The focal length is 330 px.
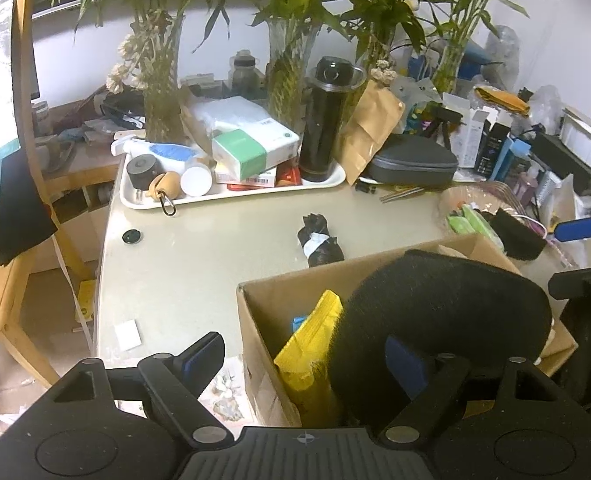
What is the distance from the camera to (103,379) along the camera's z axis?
0.08 m

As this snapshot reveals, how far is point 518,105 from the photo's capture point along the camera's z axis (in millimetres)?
771

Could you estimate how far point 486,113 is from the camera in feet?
2.19

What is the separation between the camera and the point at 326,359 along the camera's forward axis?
19.8 cm

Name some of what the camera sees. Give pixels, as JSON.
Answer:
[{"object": "black cushion", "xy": [438, 305]}]

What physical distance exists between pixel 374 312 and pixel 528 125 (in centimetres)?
101.0

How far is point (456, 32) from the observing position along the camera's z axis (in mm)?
651

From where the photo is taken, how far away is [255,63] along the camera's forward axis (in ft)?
3.27

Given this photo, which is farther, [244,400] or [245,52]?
[245,52]

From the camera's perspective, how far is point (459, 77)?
1.08 metres

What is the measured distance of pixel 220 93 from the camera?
0.93 m

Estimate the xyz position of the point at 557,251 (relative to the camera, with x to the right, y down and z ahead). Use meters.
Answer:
(0.574, 0.013, 0.545)

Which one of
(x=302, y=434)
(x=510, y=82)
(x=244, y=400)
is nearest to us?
(x=302, y=434)

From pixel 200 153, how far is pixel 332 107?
0.839ft

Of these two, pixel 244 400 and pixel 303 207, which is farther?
pixel 303 207

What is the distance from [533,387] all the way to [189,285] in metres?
0.42

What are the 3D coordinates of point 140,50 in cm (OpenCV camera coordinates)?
(-20.6, -25.5, 34.3)

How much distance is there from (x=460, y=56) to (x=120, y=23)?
1.06 meters
